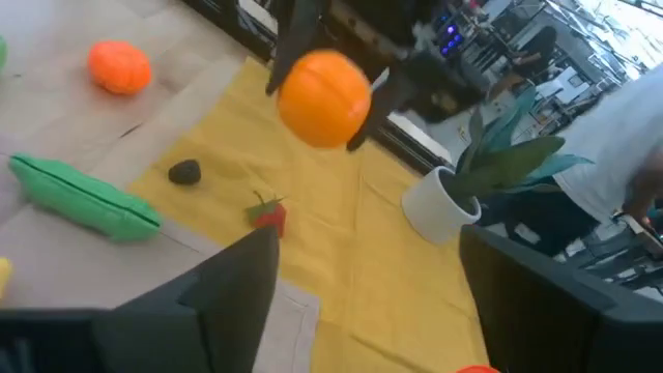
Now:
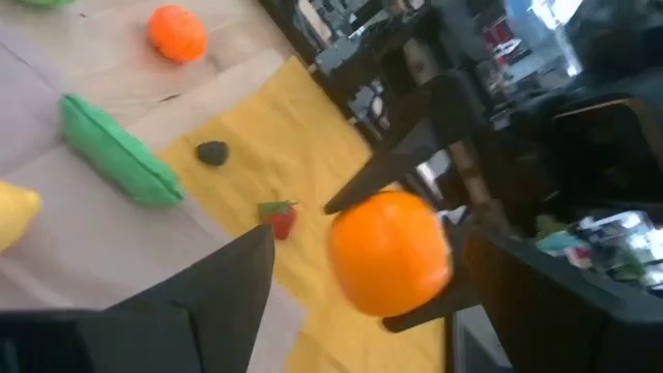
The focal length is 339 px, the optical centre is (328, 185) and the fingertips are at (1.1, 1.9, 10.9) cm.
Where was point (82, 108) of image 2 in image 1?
[32, 164]
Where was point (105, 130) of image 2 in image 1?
[62, 179]
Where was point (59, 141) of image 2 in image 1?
[23, 202]
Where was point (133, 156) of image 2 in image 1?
[98, 197]
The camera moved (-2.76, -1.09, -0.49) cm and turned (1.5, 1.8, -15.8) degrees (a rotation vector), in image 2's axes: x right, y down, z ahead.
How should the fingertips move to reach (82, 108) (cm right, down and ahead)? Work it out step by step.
Match in image 1: (32, 164)
Lens distortion: small
Corrected for the turn = (32, 164) rotated by (-1.5, -1.8, 15.8) degrees = (30, 89)
Parallax in x = 30 − 82 = -52 px
Pixels from centre = 30 − 328 = -298 px
Depth = (focal length × move right − pixels from centre × move ahead) / parallax = (339 × (-2.76) − (-298) × (-0.49)) / (-52) = (-935.64 − 146.02) / (-52) = -1081.66 / (-52) = 20.8 cm
Right of the camera ≈ -15.3 cm
Down from the camera ≈ -4.8 cm
From the fingertips = (right, down, depth) − fingertips = (-15.3, -4.8, 20.8) − (1.1, 1.9, 10.9) = (-16.4, -6.7, 9.9) cm
Would the fingertips close on that exact spot? no
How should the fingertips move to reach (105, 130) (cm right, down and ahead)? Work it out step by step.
Match in image 1: (62, 179)
Lens distortion: small
Corrected for the turn = (62, 179) rotated by (-1.5, -1.8, 15.8) degrees = (56, 112)
Parallax in x = 56 − 105 = -49 px
Pixels from centre = 56 − 328 = -272 px
Depth = (focal length × move right − pixels from centre × move ahead) / parallax = (339 × (-2.76) − (-272) × (-0.49)) / (-49) = (-935.64 − 133.28) / (-49) = -1068.92 / (-49) = 21.8 cm
Right of the camera ≈ -14.6 cm
Down from the camera ≈ -3.6 cm
From the fingertips = (right, down, depth) − fingertips = (-14.6, -3.6, 21.8) − (1.1, 1.9, 10.9) = (-15.7, -5.5, 10.9) cm
Would the fingertips close on that exact spot? no
